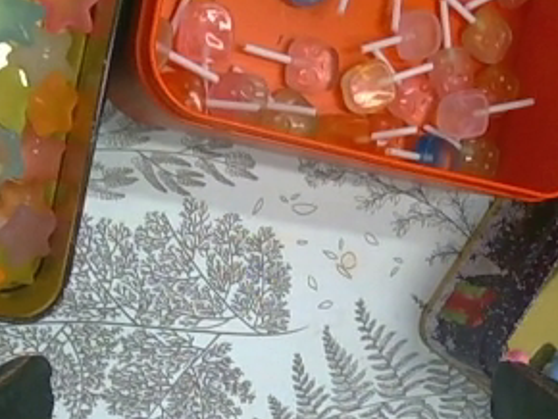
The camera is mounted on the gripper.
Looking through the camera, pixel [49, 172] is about 26.1 cm away.
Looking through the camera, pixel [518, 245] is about 32.7 cm away.
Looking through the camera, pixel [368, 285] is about 33.4 cm away.
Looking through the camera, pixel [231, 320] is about 30.8 cm away.
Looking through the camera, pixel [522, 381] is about 13.1 cm away.
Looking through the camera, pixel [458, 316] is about 32.8 cm away.
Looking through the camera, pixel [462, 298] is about 33.3 cm away.
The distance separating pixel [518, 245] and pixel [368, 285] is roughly 6.7 cm.
